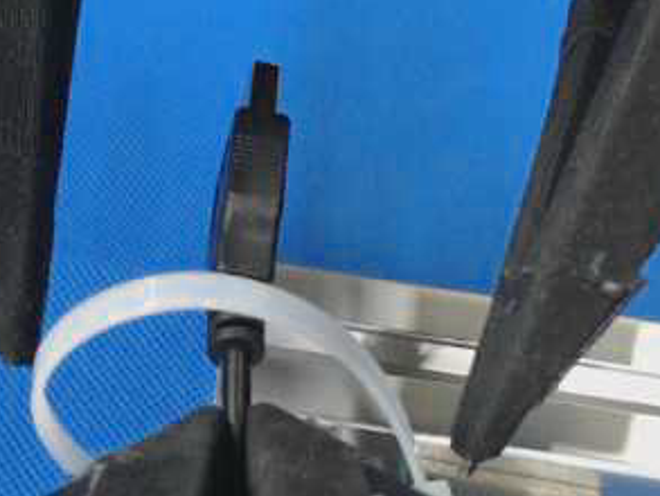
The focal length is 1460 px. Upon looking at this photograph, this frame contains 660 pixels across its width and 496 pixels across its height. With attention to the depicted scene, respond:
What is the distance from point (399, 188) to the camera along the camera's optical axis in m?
0.252

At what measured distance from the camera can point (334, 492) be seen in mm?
119

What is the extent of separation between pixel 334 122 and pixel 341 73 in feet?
0.039

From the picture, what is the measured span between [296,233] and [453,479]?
0.220ft

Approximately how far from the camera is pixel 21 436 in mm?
216

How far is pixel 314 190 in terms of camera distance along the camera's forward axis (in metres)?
0.250

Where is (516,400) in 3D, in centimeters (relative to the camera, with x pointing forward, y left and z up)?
(15.2, -1.9, -1.6)

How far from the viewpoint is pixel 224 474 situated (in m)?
0.138

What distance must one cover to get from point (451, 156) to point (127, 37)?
6.3 cm

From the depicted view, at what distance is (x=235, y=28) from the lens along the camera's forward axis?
271mm

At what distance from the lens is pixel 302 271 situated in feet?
0.663

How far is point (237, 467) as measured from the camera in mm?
140

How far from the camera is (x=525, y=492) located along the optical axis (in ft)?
0.626

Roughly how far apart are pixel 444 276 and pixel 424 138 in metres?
0.029

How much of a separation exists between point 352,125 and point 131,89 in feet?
0.129

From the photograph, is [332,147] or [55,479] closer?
[55,479]

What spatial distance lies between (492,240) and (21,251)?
11.7 cm

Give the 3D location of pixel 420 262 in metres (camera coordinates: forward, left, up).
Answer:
(0.243, -0.015, -0.002)

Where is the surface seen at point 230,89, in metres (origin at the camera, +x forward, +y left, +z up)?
(0.262, 0.018, 0.028)
